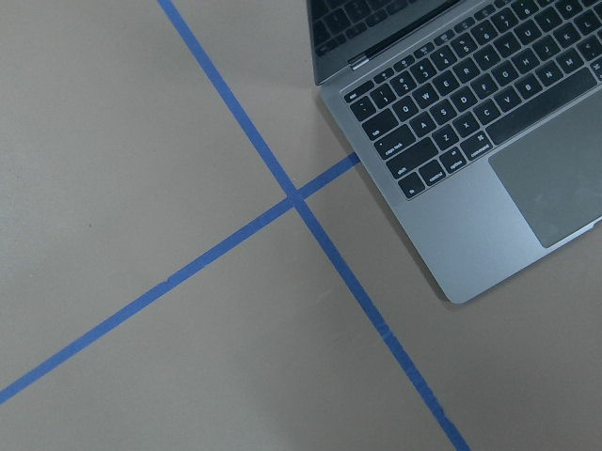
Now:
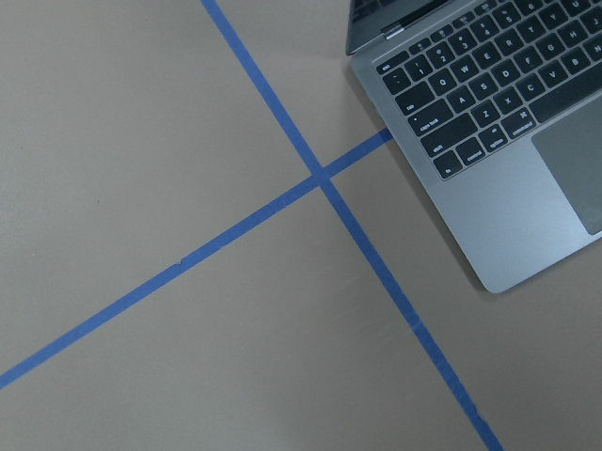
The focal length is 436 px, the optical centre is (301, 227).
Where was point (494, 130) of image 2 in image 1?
[453, 152]
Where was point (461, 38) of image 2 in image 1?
[422, 68]
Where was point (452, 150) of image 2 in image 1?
[415, 172]
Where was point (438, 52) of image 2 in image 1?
[401, 80]
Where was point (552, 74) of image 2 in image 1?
[507, 99]
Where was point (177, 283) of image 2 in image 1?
[165, 299]
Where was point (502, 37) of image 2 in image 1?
[460, 65]
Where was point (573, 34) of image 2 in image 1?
[526, 61]
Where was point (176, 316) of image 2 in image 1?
[164, 330]
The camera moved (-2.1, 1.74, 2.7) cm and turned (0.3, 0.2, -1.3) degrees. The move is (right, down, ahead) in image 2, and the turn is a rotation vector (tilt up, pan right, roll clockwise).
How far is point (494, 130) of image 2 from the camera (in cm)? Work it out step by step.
Match in image 1: (453, 152)
Lens distortion: small
With the camera's turn undone = (453, 152) rotated by (-0.3, -0.2, 1.3) degrees = (453, 158)
Parallax in x = 453 - 494 = -41 px
Pixels from centre = 453 - 301 = 152 px
Depth = (focal length * move right - pixels from centre * move ahead) / parallax = (436 * (-2.1) - 152 * 2.7) / (-41) = (-915.6 - 410.4) / (-41) = -1326 / (-41) = 32.3 cm
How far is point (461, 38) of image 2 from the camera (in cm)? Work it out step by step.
Match in image 1: (422, 68)
Lens distortion: small
With the camera's turn undone = (422, 68) rotated by (-0.3, -0.2, 1.3) degrees = (424, 73)
Parallax in x = 424 - 461 = -37 px
Pixels from centre = 424 - 301 = 123 px
Depth = (focal length * move right - pixels from centre * move ahead) / parallax = (436 * (-2.1) - 123 * 2.7) / (-37) = (-915.6 - 332.1) / (-37) = -1247.7 / (-37) = 33.7 cm
